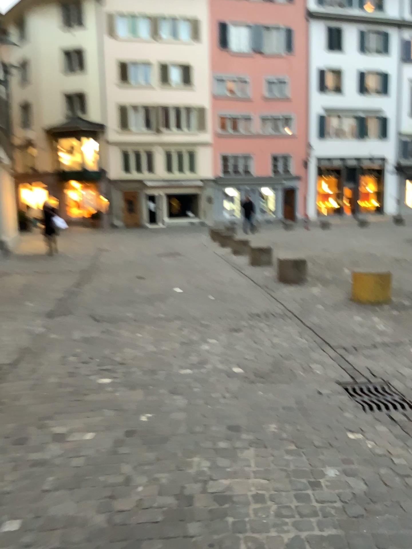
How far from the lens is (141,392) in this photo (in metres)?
3.24

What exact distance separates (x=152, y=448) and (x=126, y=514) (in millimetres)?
548

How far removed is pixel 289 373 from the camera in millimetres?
3557

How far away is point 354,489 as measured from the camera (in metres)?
2.09

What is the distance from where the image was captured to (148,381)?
3.42 meters

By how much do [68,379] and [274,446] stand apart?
1.79 meters

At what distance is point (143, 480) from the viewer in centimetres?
219

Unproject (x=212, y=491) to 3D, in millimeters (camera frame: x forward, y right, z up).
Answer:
(2084, 33, -1015)

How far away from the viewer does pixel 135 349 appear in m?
4.15

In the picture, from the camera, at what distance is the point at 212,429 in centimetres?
267

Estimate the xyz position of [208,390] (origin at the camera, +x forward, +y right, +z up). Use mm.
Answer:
(3238, 22, -863)

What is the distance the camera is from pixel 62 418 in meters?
2.91

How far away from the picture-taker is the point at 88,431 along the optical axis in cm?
272

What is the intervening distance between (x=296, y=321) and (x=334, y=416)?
206 centimetres

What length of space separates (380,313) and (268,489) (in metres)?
3.34

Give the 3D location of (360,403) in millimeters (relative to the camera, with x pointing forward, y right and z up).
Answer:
(3018, 1025, -889)
